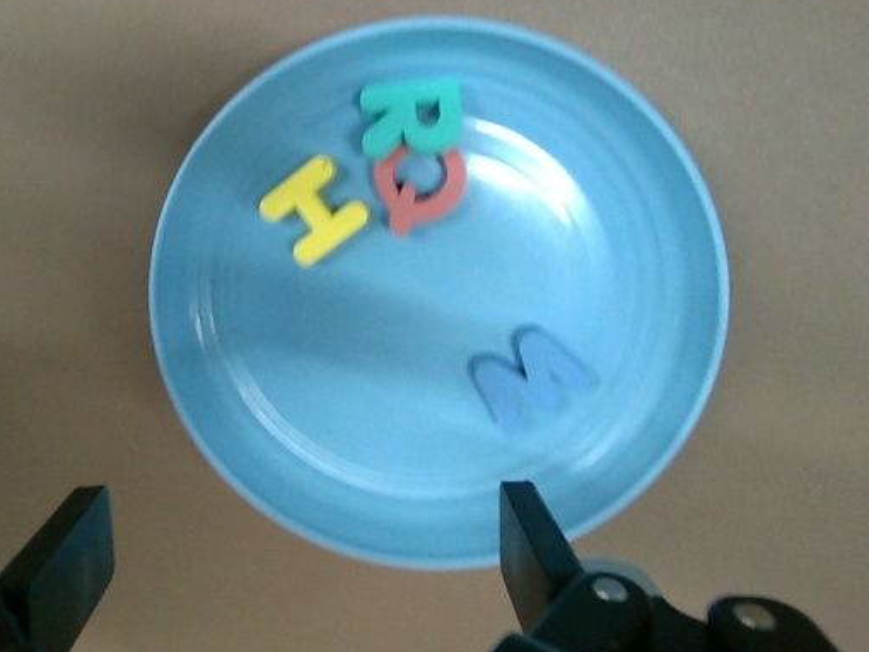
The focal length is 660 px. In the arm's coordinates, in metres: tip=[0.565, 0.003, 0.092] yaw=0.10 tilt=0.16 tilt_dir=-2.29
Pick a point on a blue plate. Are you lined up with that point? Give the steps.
Blue plate: pixel (325, 386)
Where the gripper would land: (345, 360)
Gap right in the picture ~ -0.007 m
Gap up in the picture ~ -0.010 m
Picture right, in the arm's axes = (cos(yaw), sin(yaw)) = (cos(0.10), sin(0.10)) = (0.995, 0.100)
Picture up, in the arm's axes = (-sin(yaw), cos(yaw)) = (-0.100, 0.995)
Move = gap right * picture right + gap up * picture up = -0.007 * (0.995, 0.100) + (-0.010) * (-0.100, 0.995) = (-0.006, -0.011) m
New position = tip + move = (0.565, 0.003) + (-0.006, -0.011) = (0.559, -0.008) m
Length of the move = sqrt((-0.006)**2 + (-0.011)**2) = 0.013 m
Lined up (within 0.02 m)? 0.013 < 0.02, so yes
